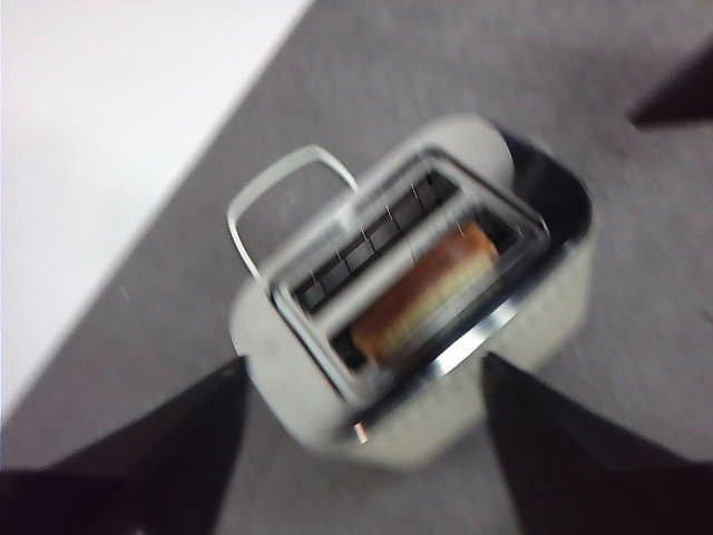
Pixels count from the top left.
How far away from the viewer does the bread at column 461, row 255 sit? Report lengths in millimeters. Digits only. 326
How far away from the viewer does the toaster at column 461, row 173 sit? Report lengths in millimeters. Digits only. 355
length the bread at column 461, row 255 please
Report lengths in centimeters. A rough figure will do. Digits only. 11
